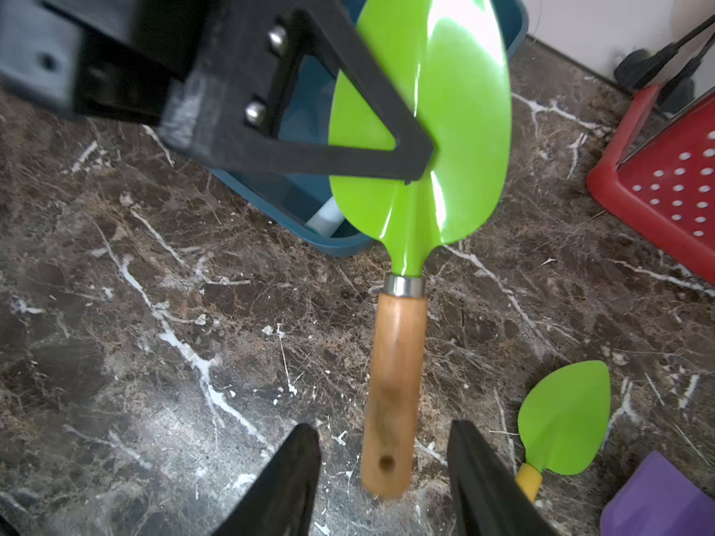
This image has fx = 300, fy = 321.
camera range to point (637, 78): 33.3 cm
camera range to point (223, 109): 9.2 cm
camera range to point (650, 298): 29.2 cm
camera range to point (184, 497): 26.0 cm
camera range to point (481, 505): 6.5 cm
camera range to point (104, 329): 30.0 cm
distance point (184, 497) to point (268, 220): 23.7 cm
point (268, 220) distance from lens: 32.7 cm
